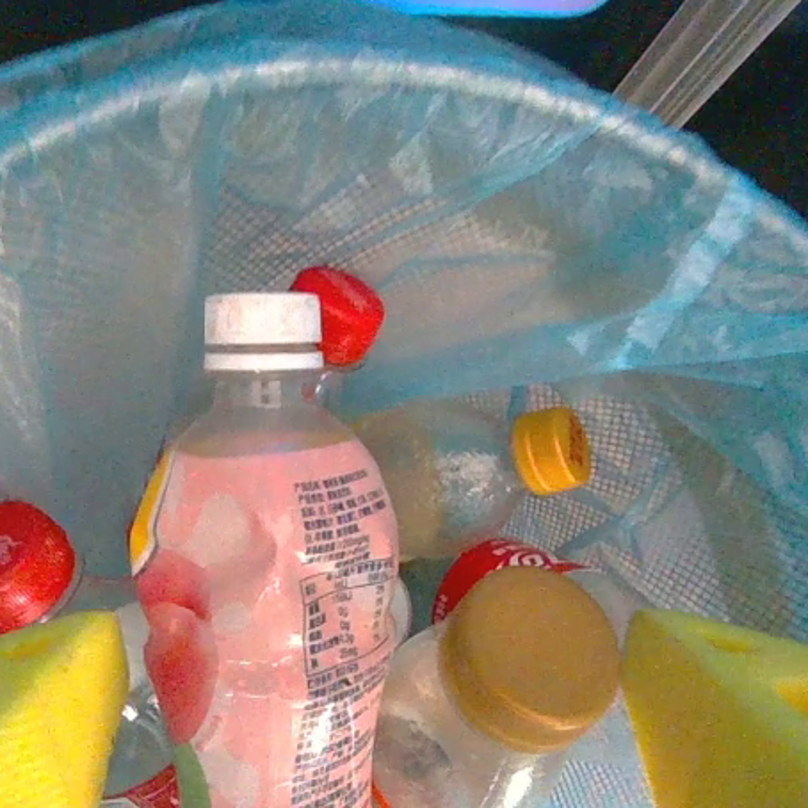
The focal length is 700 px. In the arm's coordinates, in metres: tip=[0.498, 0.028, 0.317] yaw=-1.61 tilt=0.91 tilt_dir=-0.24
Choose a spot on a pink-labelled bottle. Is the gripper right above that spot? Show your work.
Pink-labelled bottle: at (273, 577)
Going straight down, the gripper lands at: (293, 668)
Offset right in the picture ~ -0.007 m
Offset up in the picture ~ 0.019 m
Picture right, in the arm's axes = (cos(yaw), sin(yaw)) = (cos(-1.61), sin(-1.61)) = (-0.039, -0.999)
Picture up, in the arm's axes = (-sin(yaw), cos(yaw)) = (0.999, -0.039)
Move = offset right * picture right + offset up * picture up = -0.007 * (-0.039, -0.999) + 0.019 * (0.999, -0.039) = (0.019, 0.006) m
Goal = tip + move = (0.498, 0.028) + (0.019, 0.006) = (0.517, 0.034) m
Length of the move = sqrt(0.019**2 + 0.006**2) = 0.01992 m
Lined up (within 0.02 m)? 0.01992 < 0.02, so yes
